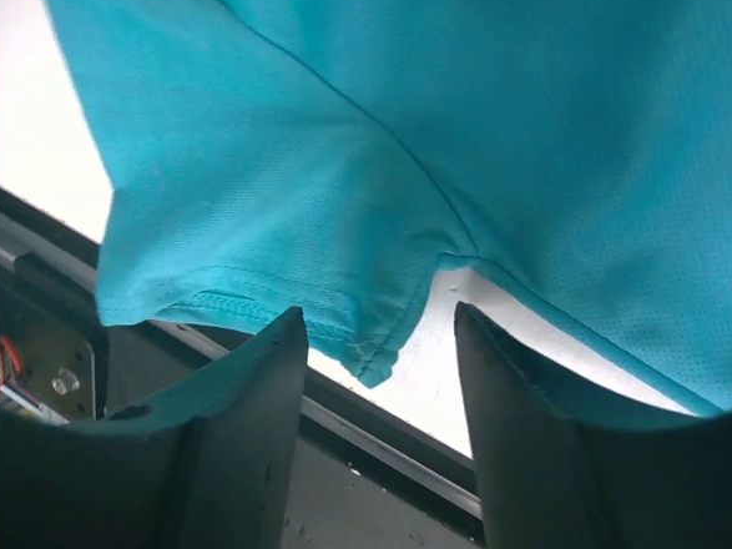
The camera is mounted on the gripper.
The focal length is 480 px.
The black rail @ (384, 449) is at a depth of 20 cm.
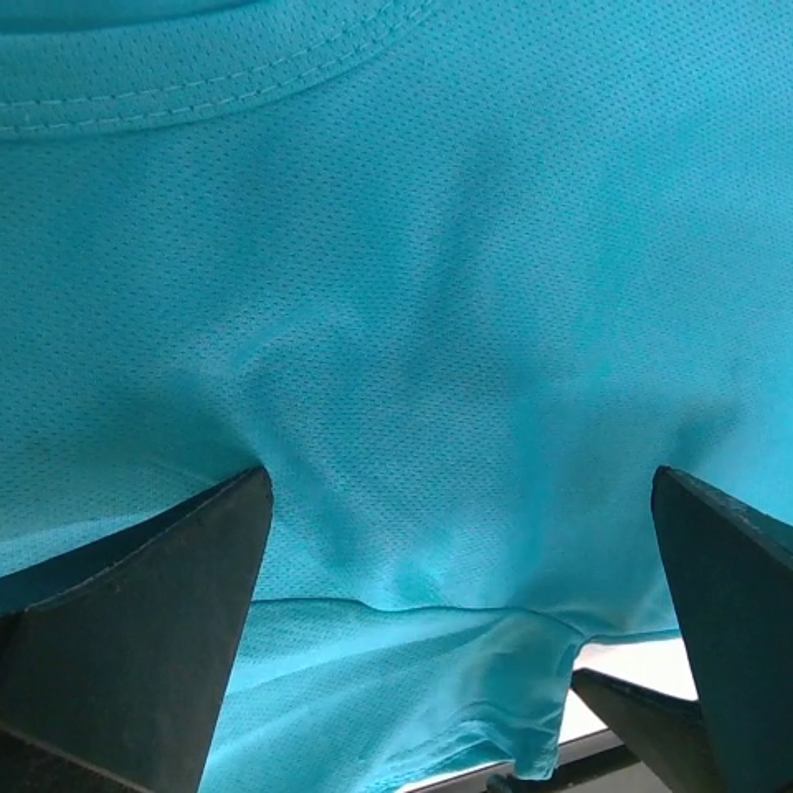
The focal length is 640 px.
The teal cloth @ (461, 298) is at a depth of 14 cm.
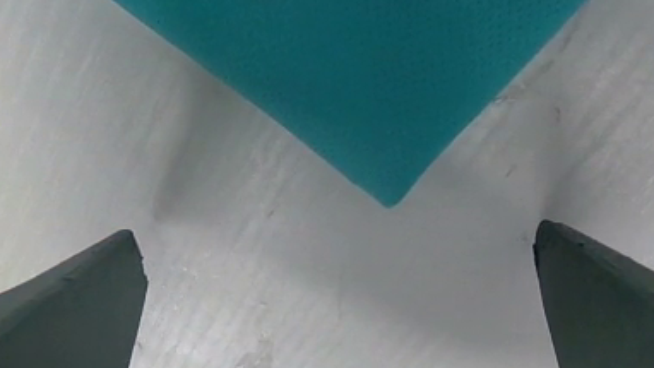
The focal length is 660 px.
The teal point @ (387, 192) is at a depth of 14 cm.
